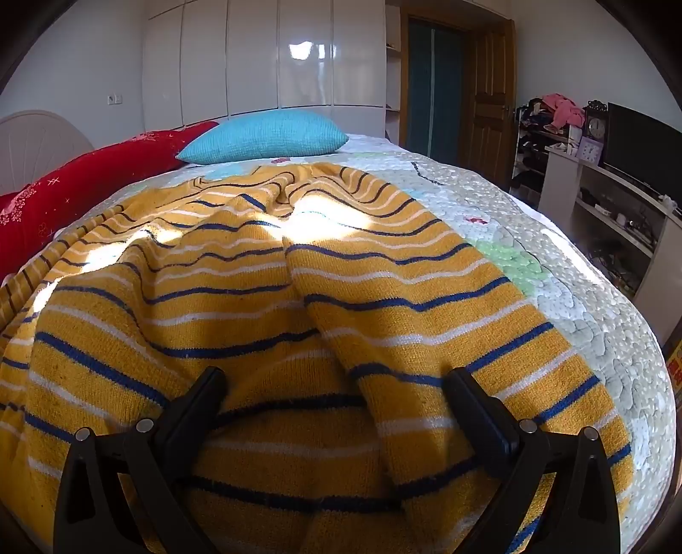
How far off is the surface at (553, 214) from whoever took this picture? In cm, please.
I'd estimate 122.4 centimeters.
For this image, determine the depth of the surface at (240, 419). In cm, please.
Estimated at 7.8 centimeters.
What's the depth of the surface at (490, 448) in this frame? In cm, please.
Roughly 5.6 centimeters from the viewpoint.
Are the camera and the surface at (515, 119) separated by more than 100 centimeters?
yes
